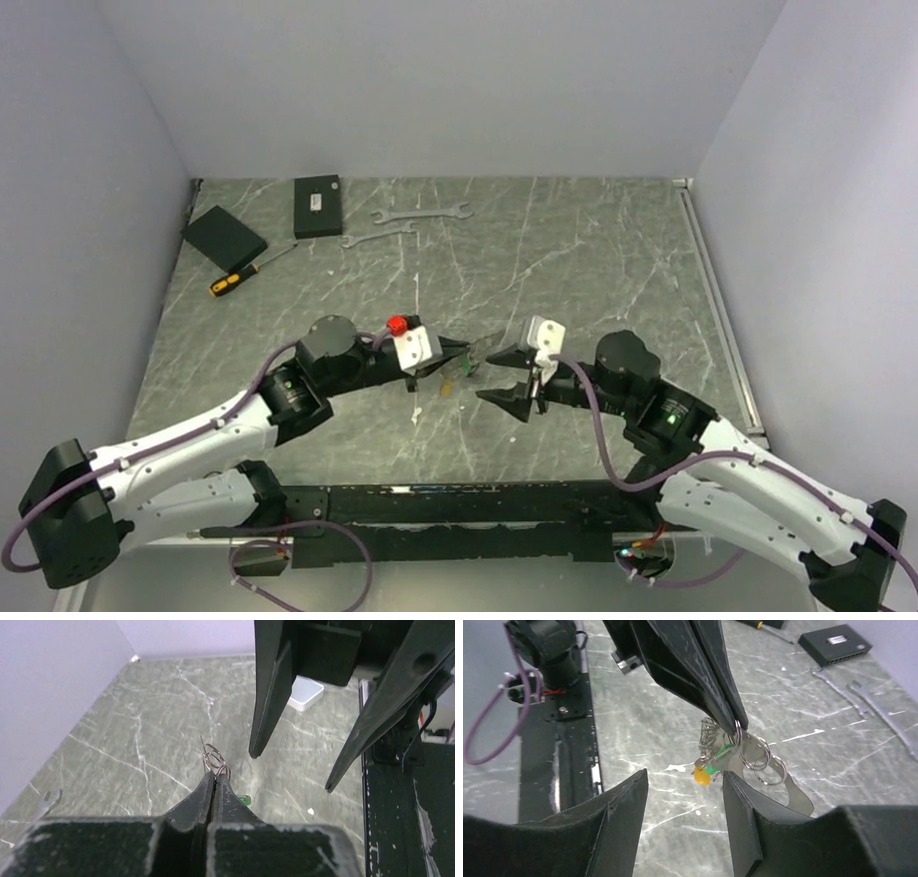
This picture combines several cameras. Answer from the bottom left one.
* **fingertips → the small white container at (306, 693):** 39.5 cm
